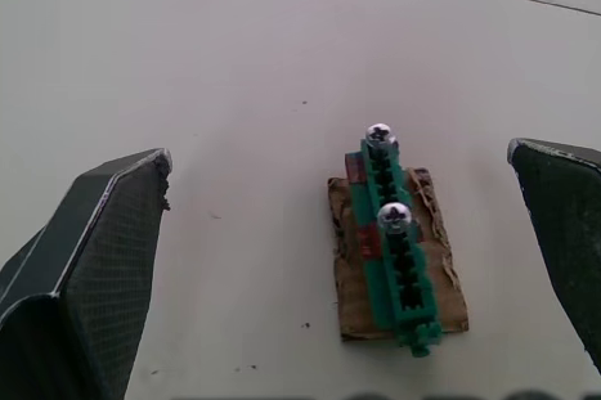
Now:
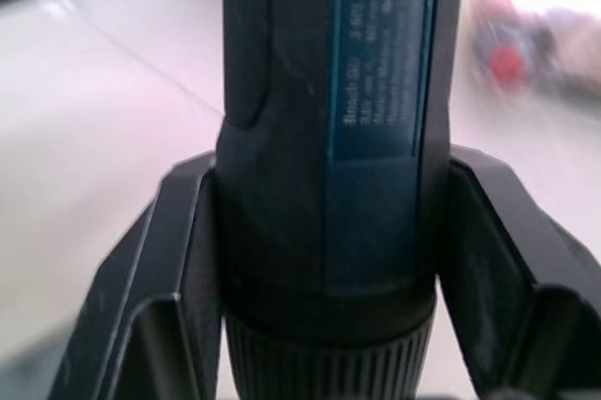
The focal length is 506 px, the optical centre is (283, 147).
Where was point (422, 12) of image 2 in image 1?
moved
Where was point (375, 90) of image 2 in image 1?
moved
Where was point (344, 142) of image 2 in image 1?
moved
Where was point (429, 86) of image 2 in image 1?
moved
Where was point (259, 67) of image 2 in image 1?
moved
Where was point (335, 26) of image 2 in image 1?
moved
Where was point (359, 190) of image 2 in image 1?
moved
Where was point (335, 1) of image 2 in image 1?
moved
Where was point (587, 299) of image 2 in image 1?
on the gripper
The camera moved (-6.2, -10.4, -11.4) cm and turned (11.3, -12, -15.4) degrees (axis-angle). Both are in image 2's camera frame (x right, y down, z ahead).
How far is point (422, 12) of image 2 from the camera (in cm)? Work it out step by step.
In image 1: it moved, so can't triangulate
Depth ≈ 6.3 cm
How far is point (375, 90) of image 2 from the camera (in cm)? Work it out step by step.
In image 1: it moved, so can't triangulate
Depth ≈ 6.4 cm
